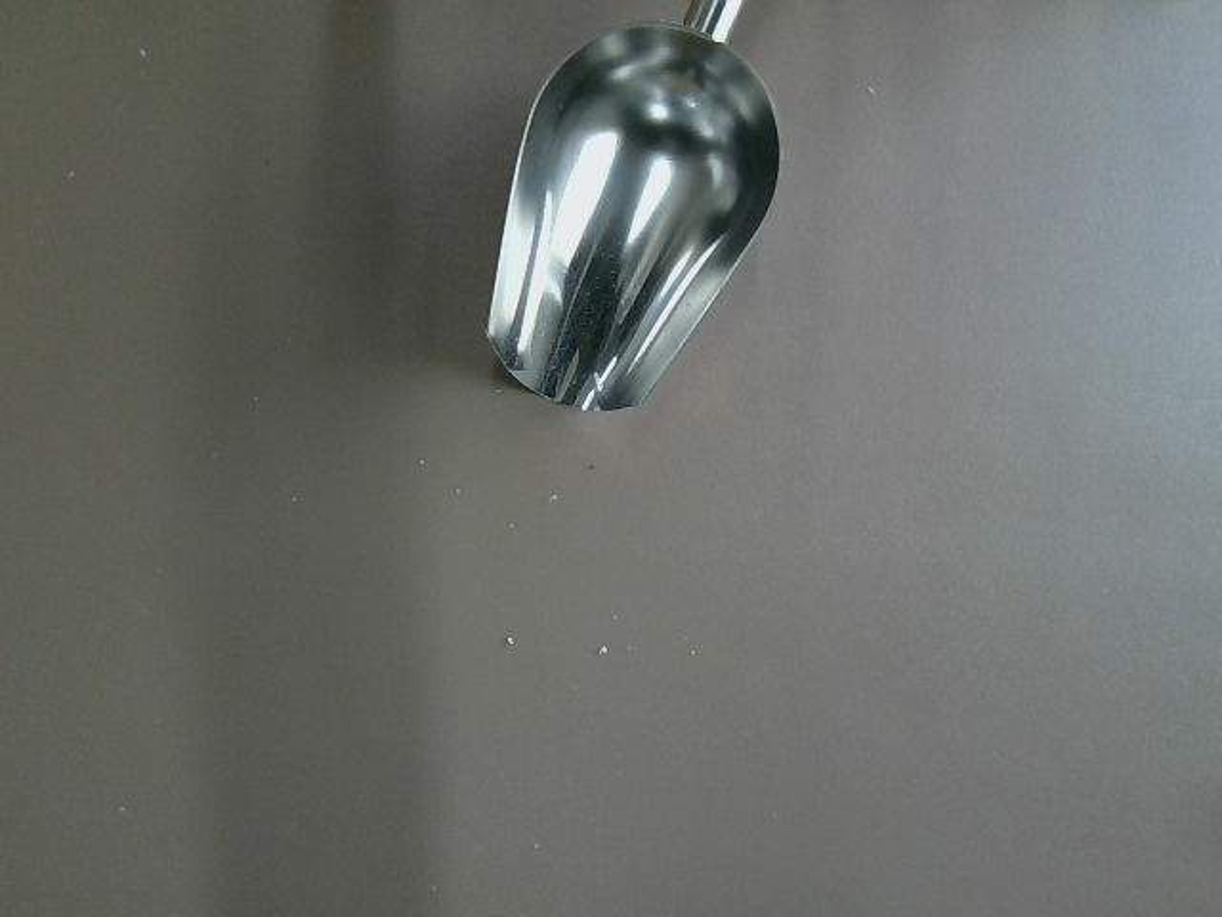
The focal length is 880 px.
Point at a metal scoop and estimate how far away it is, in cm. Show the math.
Location: (636, 230)
Edges: (515, 173), (759, 227)
Size in pixels = √((759 − 515)² + (227 − 173)²) = 250 px
Physical size ≈ 9.6 cm
Depth = focal length × physical size ÷ size in pixels = 880 × 9.6 ÷ 250 = 33.8 cm
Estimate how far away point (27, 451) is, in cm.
35.5
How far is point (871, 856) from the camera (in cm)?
38.3
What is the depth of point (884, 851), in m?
0.383
